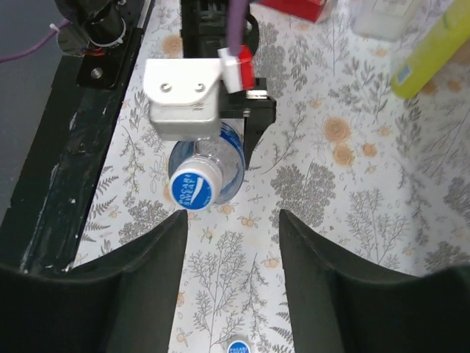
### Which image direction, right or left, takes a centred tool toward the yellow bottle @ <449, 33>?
right

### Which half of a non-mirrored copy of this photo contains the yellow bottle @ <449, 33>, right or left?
right

